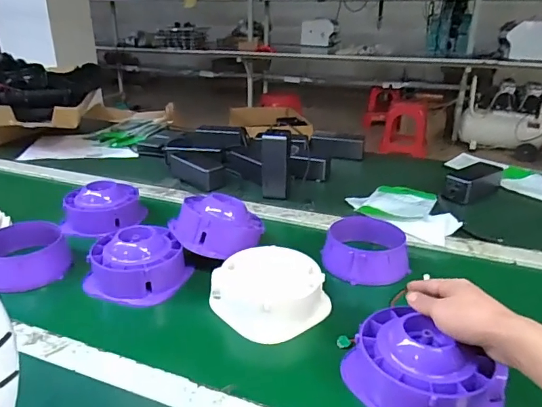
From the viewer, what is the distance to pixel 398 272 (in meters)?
0.649

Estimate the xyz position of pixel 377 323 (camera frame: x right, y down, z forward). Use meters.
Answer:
(0.114, 0.129, 0.493)

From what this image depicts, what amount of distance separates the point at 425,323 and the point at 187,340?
0.319 metres

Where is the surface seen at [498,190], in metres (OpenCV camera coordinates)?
(0.456, -0.025, 0.932)

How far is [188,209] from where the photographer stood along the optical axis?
0.665 m

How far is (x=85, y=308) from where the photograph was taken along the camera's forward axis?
642 millimetres

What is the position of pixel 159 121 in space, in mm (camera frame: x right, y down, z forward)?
(-304, -222, 1221)

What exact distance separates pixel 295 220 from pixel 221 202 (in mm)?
180

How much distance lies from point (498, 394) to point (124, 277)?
44.3 cm

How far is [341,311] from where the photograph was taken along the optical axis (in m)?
0.668

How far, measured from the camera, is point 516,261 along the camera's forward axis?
695 mm

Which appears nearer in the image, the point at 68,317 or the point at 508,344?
the point at 508,344

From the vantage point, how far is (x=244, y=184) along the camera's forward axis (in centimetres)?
94.1

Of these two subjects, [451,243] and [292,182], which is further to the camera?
[292,182]

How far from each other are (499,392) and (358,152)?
0.694 meters

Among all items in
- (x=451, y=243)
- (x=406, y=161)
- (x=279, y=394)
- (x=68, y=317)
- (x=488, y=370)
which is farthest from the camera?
(x=406, y=161)

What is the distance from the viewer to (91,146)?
1.126 m

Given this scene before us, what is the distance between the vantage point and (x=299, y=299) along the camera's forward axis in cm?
55.1

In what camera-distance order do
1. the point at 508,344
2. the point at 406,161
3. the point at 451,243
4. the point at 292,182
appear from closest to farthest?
the point at 508,344 → the point at 451,243 → the point at 292,182 → the point at 406,161

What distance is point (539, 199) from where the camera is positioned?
0.870 metres

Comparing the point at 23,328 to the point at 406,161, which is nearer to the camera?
the point at 23,328

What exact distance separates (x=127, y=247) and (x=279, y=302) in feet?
0.744

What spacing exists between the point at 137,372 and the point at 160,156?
0.685 meters
